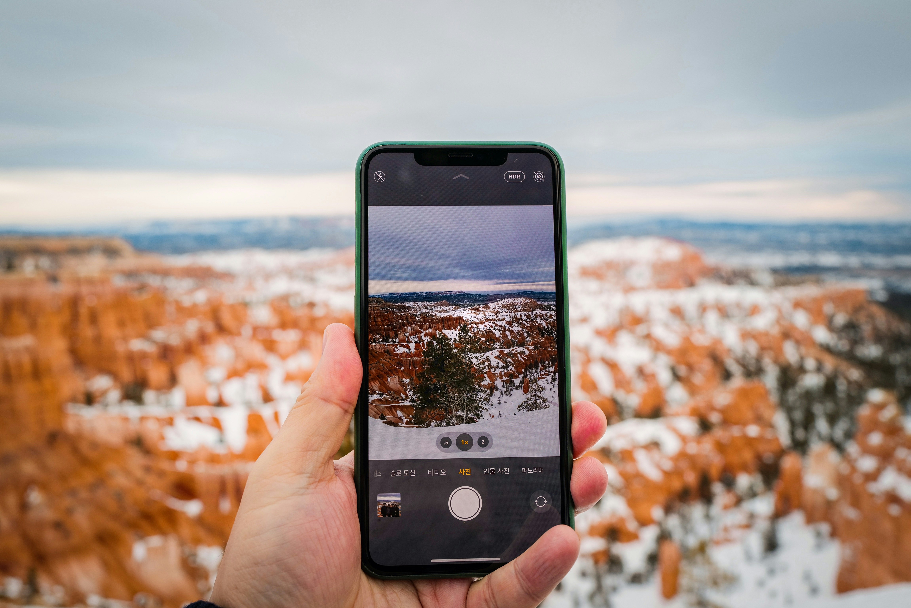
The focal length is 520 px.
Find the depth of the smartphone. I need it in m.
0.192 metres
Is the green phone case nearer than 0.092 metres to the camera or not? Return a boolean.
False
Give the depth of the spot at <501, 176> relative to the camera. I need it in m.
0.199 metres
